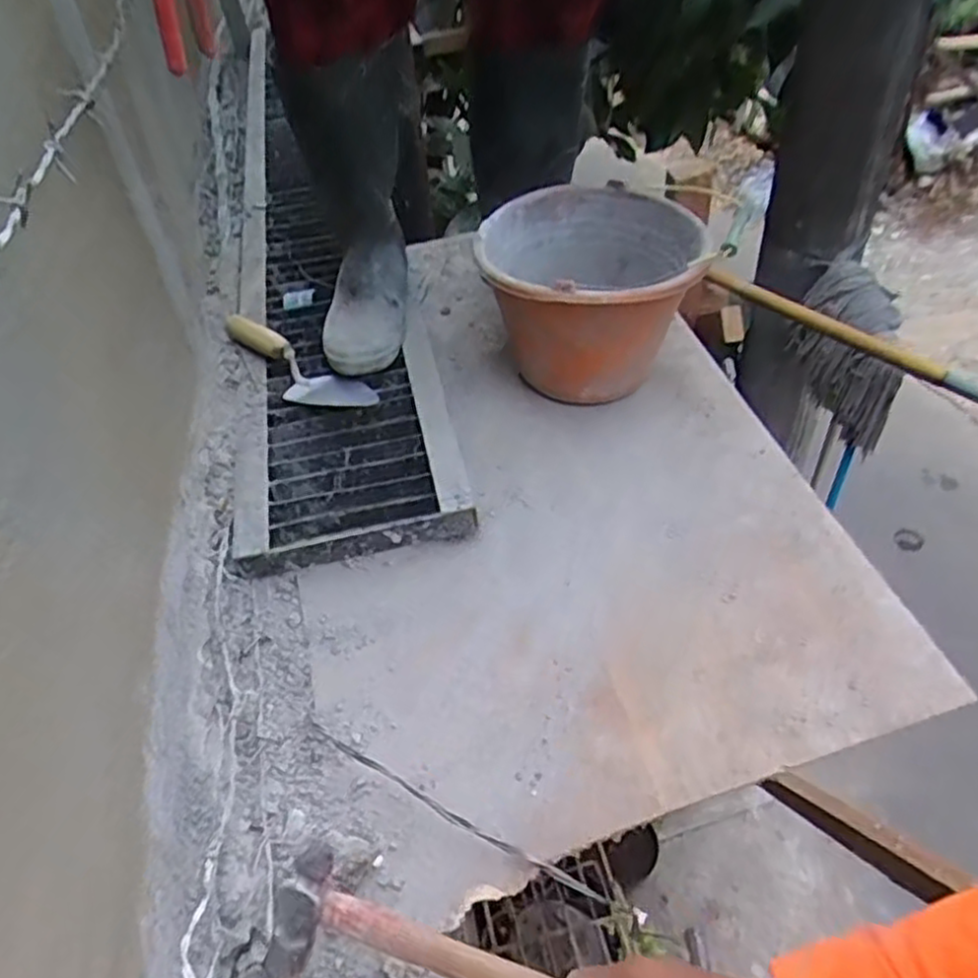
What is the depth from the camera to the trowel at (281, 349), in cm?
99.8
